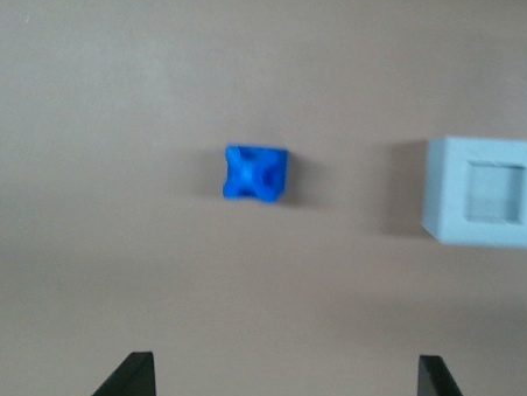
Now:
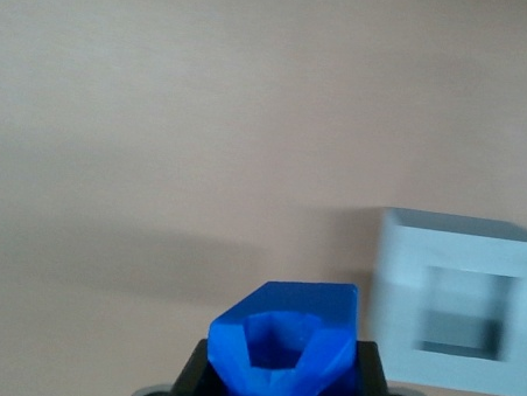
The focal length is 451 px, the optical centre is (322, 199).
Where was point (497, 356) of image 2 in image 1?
[517, 222]
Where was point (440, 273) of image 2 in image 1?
[475, 170]
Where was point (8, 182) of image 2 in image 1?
[153, 141]
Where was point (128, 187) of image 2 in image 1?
[242, 138]
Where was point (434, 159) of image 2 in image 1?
[460, 102]
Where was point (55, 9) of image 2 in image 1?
[183, 13]
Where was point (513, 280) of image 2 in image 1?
[523, 170]
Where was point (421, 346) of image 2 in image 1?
[467, 218]
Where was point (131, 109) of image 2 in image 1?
[241, 81]
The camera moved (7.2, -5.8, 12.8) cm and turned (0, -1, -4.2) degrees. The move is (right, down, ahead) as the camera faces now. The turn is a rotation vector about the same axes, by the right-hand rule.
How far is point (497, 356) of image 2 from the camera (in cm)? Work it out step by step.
In image 1: (517, 222)
Lens distortion: small
Corrected for the turn = (517, 222) rotated by (0, 1, 4.2) degrees = (524, 237)
Shift in y = 237 - 356 = -119 px
Pixels from centre = 237 - 199 = 38 px
Depth = (focal length × move down - pixels from centre × move ahead) / shift = (451 × (-5.8) - 38 × 12.8) / (-119) = (-2615.8 - 486.4) / (-119) = -3102.2 / (-119) = 26.1 cm
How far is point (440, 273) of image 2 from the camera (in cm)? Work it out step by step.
In image 1: (475, 170)
Lens distortion: small
Corrected for the turn = (475, 170) rotated by (0, 1, 4.2) degrees = (486, 181)
Shift in y = 181 - 273 = -92 px
Pixels from centre = 181 - 199 = -18 px
Depth = (focal length × move down - pixels from centre × move ahead) / shift = (451 × (-5.8) - (-18) × 12.8) / (-92) = (-2615.8 - (-230.4)) / (-92) = -2385.4 / (-92) = 25.9 cm
